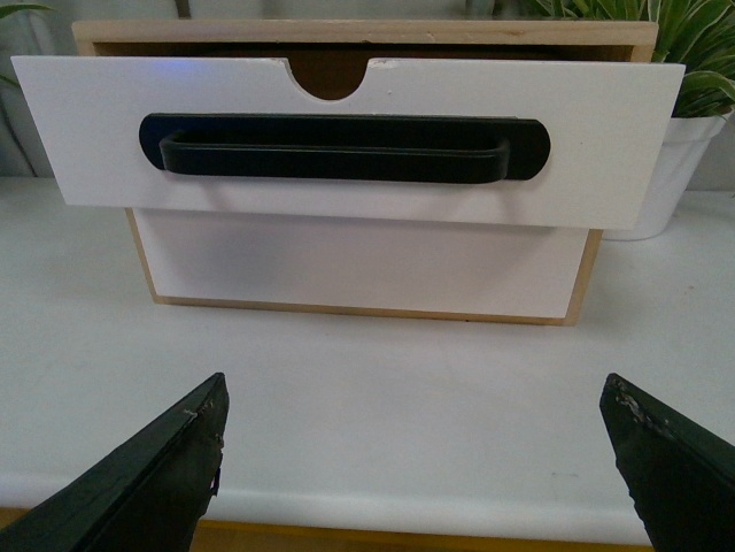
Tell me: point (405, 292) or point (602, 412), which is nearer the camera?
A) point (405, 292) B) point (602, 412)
B
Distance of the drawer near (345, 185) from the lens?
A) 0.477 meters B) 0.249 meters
B
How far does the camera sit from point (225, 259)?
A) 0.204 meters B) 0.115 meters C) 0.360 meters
C
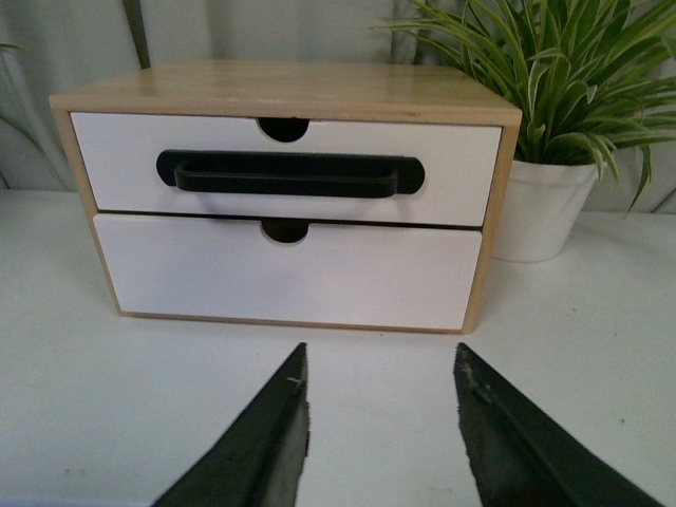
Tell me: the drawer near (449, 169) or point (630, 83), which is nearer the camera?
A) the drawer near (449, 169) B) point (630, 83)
A
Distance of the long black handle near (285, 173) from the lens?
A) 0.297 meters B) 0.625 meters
A
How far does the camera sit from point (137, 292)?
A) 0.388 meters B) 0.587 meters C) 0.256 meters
A
